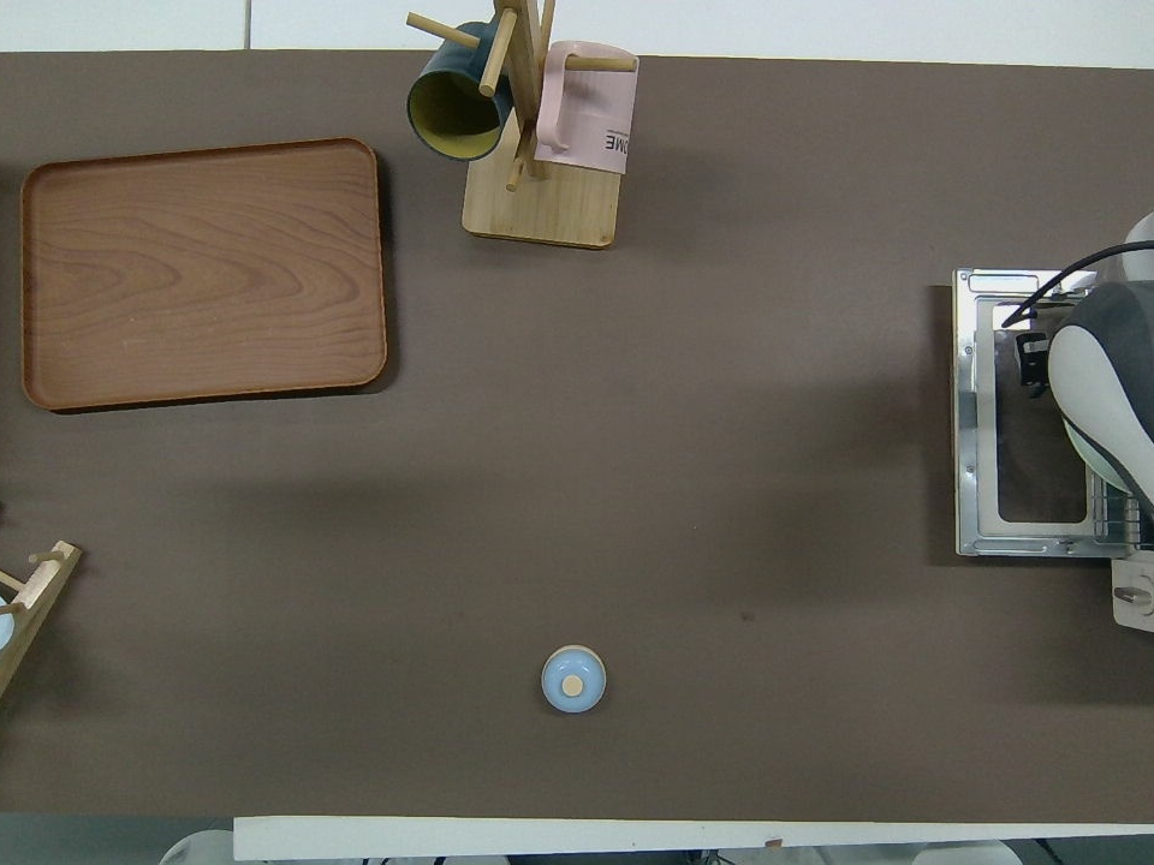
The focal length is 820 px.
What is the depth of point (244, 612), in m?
0.830
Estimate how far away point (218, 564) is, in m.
0.837
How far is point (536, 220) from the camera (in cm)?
86.0
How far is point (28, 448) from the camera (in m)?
0.847
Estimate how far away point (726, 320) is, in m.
0.863
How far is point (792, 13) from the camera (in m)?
0.891
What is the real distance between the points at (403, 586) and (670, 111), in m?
0.575
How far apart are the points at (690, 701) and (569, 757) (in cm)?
13.3
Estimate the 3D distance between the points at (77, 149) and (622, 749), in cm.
85.0
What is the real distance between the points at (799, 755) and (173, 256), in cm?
81.8
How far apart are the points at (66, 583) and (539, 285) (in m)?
0.566
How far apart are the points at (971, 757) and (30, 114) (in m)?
1.185
